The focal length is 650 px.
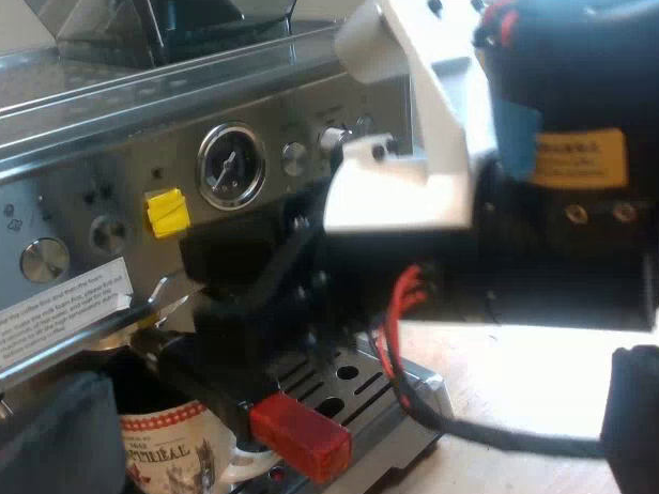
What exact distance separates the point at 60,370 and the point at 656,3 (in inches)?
14.76

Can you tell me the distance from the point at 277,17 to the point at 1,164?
0.725 feet

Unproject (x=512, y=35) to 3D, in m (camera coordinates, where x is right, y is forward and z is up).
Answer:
(0.046, 0.165, 0.053)

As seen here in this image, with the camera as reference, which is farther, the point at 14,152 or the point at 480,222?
the point at 14,152

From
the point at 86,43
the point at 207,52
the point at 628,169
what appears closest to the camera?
the point at 628,169

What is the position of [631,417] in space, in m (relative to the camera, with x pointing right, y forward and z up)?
(0.050, 0.107, -0.028)

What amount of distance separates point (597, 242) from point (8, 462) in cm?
15.5

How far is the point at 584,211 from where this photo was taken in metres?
0.18

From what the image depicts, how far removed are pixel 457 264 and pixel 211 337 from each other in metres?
0.08

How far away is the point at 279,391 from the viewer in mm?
303

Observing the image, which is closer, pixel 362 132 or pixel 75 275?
pixel 75 275

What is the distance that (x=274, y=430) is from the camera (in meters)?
0.28

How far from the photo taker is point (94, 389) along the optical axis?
0.363ft

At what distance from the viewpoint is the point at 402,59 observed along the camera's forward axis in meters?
0.22

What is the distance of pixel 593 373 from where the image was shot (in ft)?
1.92

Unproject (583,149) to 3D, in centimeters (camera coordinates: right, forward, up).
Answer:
(6.6, 17.0, 2.6)

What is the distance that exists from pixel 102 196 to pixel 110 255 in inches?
1.07

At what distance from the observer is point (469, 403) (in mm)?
565

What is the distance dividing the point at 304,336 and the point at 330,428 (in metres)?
0.09

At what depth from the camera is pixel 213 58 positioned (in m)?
0.34

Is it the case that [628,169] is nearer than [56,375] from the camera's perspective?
Yes

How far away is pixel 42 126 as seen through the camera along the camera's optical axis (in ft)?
0.87

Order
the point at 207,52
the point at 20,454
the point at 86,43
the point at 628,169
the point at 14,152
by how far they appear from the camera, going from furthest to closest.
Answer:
the point at 86,43, the point at 207,52, the point at 14,152, the point at 628,169, the point at 20,454
